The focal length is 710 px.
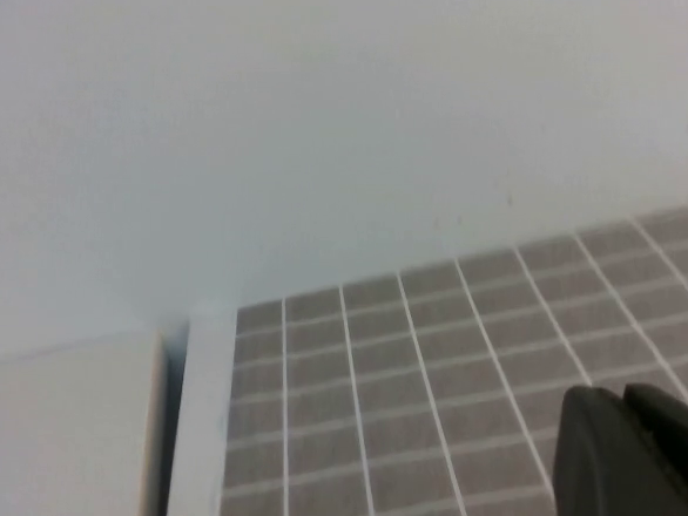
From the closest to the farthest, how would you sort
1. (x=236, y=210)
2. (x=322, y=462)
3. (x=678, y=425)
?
1. (x=678, y=425)
2. (x=322, y=462)
3. (x=236, y=210)

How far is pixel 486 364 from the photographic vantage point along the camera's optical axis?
50.1 cm

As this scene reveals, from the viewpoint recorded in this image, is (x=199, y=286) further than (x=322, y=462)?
Yes

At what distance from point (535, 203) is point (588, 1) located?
0.165 meters

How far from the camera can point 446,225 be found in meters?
0.604

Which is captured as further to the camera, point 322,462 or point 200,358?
point 200,358

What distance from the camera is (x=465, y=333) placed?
534 mm

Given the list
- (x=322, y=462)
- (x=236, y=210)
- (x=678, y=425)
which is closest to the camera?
(x=678, y=425)

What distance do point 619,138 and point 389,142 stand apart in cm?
18.8

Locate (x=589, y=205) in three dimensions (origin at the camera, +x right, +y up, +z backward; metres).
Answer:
(0.210, 0.045, -0.612)

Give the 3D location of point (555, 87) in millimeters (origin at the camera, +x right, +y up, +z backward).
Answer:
(161, 130, -544)

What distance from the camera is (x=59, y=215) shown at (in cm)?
55.0

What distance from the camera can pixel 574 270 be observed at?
575 mm

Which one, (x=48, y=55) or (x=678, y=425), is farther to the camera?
(x=48, y=55)

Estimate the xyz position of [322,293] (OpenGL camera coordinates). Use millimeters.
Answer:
(-19, -32, -620)

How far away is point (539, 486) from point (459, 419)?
71 millimetres

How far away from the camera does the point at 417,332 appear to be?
0.547 meters

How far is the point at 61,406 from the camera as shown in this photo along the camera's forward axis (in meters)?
0.558

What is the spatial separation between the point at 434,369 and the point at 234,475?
15.6 centimetres

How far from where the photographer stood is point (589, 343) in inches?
19.68

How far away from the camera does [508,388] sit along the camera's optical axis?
475 millimetres

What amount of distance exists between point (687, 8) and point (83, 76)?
43.4 cm

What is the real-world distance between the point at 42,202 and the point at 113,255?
0.068 meters
